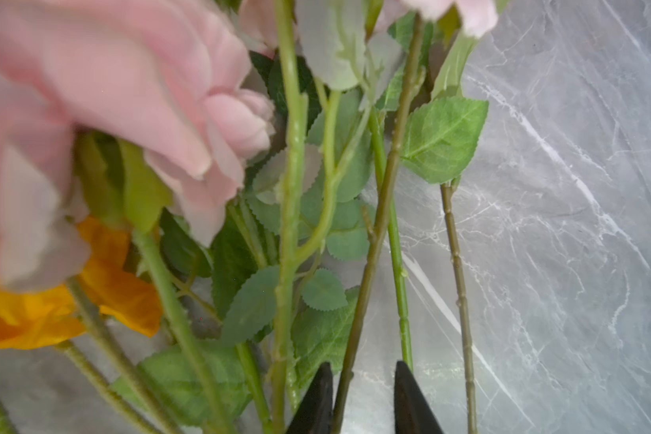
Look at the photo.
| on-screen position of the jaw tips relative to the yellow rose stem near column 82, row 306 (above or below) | below |
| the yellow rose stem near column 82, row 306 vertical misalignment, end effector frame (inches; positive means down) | -0.9 |
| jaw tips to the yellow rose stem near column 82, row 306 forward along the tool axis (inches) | 0.4 |
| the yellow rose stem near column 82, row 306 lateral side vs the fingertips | left |
